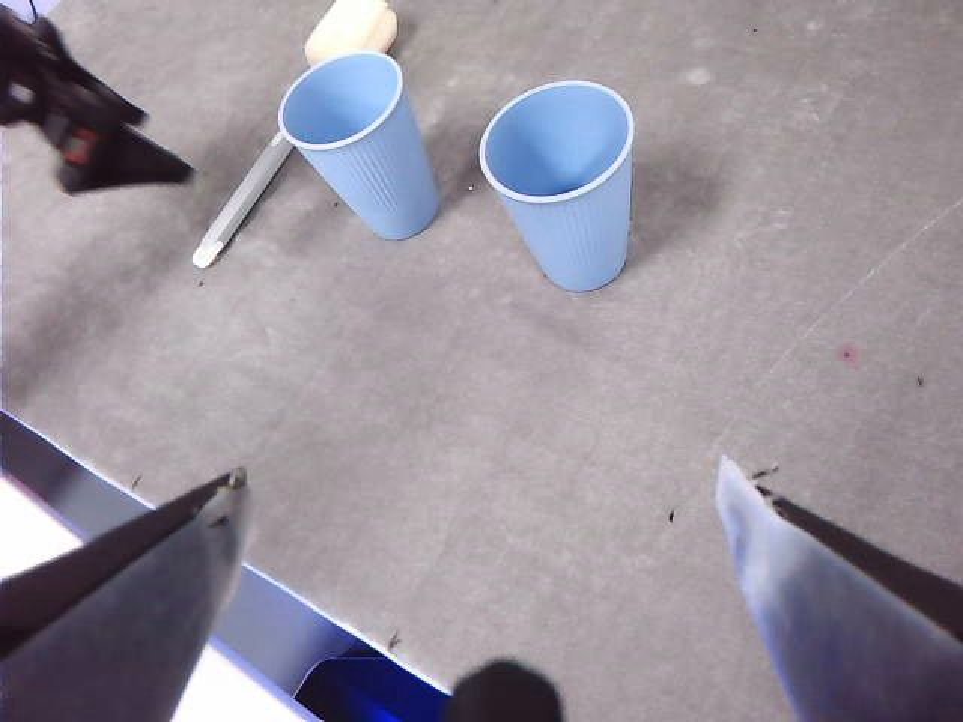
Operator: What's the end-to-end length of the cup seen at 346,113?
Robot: 4.6 inches
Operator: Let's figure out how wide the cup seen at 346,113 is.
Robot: 2.7 inches
